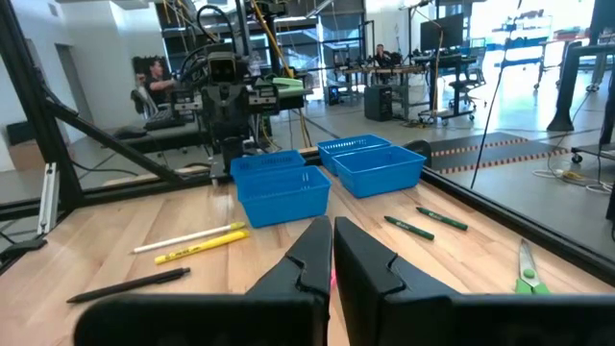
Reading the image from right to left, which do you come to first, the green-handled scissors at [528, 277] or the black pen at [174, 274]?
the green-handled scissors
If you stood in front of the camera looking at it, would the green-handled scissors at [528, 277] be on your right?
no
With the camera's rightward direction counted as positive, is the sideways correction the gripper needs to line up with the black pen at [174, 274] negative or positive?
negative
